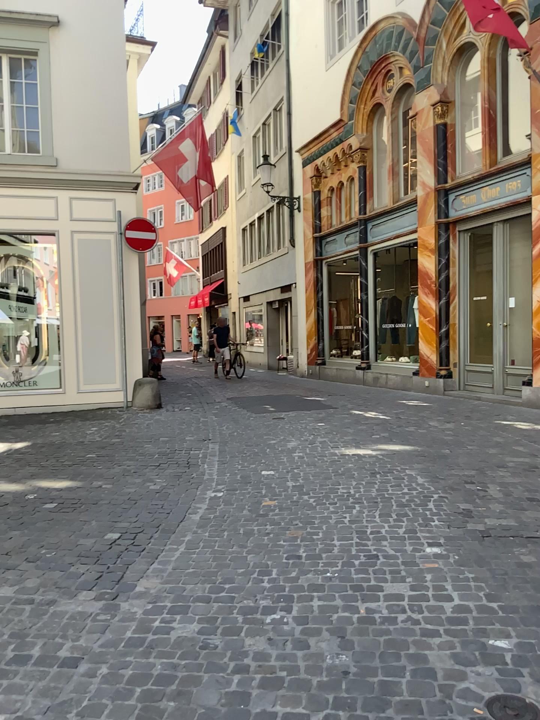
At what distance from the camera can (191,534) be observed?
389cm

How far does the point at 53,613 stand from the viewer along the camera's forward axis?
2828mm

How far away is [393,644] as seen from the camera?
2.45 metres

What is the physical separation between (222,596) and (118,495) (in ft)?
6.63

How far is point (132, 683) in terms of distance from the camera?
2.27 m

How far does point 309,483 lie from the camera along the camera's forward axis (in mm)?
4875

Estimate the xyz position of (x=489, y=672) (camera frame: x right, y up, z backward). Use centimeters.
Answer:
(82, -118, -225)

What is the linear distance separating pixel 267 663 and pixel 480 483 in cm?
287

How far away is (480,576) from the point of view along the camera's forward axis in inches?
120

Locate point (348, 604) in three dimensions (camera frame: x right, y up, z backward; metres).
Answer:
(0.36, -1.15, -2.79)

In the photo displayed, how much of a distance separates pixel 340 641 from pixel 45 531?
231 centimetres

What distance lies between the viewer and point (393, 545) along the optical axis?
11.5 ft

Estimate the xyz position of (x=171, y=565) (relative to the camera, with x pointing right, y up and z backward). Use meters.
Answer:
(-0.56, -1.17, -3.38)

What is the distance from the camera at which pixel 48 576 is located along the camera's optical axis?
3256 millimetres

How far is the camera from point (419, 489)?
4586 mm
